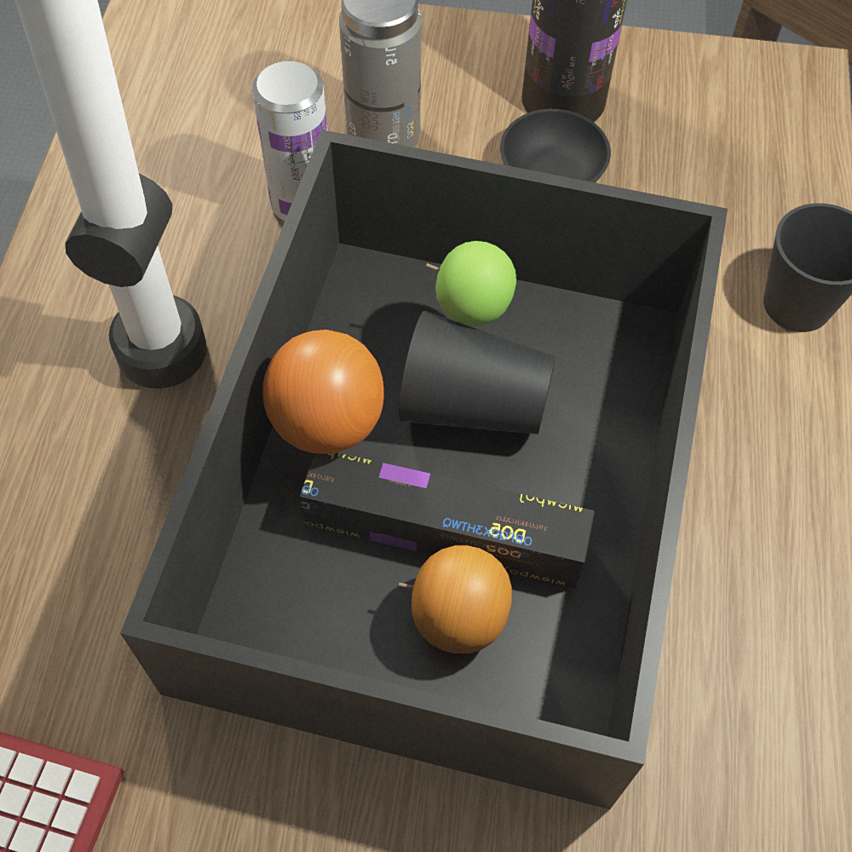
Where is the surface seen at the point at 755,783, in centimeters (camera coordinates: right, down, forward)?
(21.0, 22.8, 72.4)

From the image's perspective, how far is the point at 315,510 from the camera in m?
0.780

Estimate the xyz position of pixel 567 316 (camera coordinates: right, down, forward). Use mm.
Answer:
(112, -87, 899)

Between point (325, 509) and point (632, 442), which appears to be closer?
point (325, 509)

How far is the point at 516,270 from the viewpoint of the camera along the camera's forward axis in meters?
0.906

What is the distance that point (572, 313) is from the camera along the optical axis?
0.900 m

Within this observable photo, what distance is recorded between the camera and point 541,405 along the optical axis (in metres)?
0.787

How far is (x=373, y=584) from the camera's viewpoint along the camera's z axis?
0.785 m

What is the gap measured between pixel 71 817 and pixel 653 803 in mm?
361

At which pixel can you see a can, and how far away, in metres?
[288, 126], 0.843 metres

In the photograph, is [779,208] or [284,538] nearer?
[284,538]

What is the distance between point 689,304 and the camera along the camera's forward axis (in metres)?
0.822

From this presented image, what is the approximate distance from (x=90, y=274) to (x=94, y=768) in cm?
31.8

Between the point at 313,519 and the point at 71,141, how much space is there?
0.973 ft

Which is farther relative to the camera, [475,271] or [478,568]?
[475,271]

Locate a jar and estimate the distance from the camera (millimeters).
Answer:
(382, 69), 886 millimeters

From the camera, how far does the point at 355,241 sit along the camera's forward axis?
0.925 m

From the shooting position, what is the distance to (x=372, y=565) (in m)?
0.792

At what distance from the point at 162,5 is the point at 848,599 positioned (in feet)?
2.641
